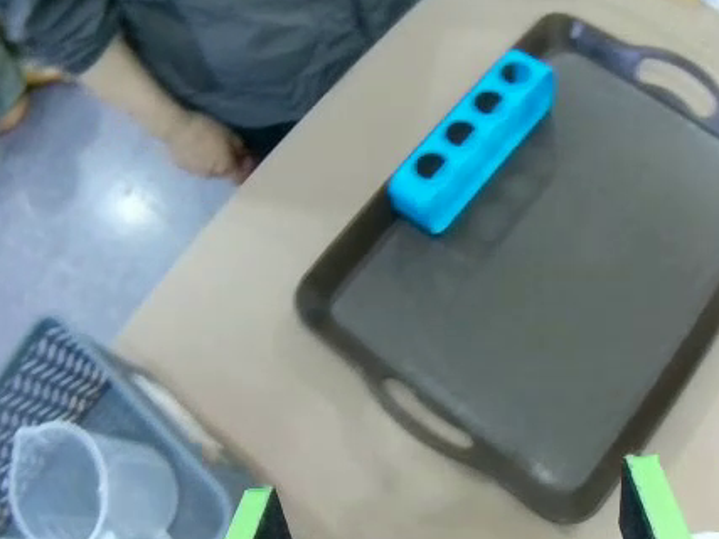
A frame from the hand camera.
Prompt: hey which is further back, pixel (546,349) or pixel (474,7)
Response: pixel (474,7)

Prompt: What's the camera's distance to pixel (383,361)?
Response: 47.7 centimetres

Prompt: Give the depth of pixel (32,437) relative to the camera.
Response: 39.2 centimetres

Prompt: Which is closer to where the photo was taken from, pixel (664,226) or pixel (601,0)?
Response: pixel (664,226)

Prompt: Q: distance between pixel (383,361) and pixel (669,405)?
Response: 22.2 centimetres

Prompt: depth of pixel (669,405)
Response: 39.5 centimetres

